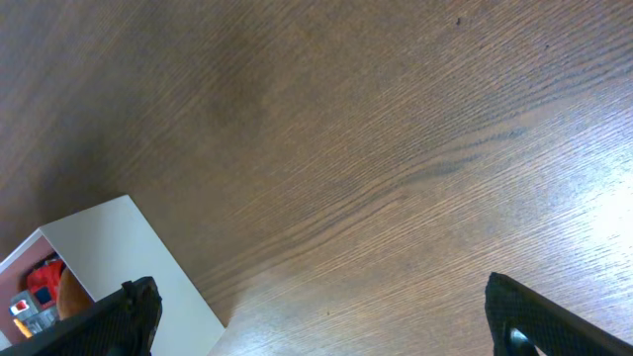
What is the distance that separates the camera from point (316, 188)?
0.29 metres

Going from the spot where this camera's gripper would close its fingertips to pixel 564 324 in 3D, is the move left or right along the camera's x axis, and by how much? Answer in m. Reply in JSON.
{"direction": "right", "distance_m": 0.051}

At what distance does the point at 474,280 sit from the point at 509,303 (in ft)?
0.71

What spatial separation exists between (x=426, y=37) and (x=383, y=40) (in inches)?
1.24

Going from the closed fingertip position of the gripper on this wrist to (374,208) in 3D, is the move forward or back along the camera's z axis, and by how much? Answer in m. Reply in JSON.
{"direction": "forward", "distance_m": 0.185}

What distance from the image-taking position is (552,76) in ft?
0.72

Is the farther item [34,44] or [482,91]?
[34,44]

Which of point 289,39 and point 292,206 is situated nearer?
point 289,39

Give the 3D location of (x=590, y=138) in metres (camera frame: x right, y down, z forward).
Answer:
(0.194, -0.026, 0.222)

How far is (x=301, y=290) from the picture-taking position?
32.2 cm

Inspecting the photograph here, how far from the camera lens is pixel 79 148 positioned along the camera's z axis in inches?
14.20

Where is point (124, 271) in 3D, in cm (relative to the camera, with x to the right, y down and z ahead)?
(-18.3, 9.1, 30.8)

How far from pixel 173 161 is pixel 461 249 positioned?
0.28 meters

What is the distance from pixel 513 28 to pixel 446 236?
16.2 cm

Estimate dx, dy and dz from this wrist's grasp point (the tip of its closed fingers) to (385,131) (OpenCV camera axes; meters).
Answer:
(0.058, -0.072, 0.166)

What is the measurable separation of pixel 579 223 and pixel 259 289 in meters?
0.29

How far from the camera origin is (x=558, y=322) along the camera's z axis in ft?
0.22

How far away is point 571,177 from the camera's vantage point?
0.23m

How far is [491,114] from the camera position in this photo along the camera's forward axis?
236 mm

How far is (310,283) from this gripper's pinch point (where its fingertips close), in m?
0.23

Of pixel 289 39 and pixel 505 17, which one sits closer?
pixel 505 17

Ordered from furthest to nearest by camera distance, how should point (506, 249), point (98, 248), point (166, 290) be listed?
point (166, 290)
point (98, 248)
point (506, 249)

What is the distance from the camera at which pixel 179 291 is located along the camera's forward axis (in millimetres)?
346

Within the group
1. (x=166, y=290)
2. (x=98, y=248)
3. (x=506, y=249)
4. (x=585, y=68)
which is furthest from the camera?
(x=166, y=290)

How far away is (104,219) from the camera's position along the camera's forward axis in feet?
1.05

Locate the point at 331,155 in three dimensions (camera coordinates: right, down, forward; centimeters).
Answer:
(1.6, -1.8, 27.8)

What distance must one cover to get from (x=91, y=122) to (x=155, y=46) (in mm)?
121
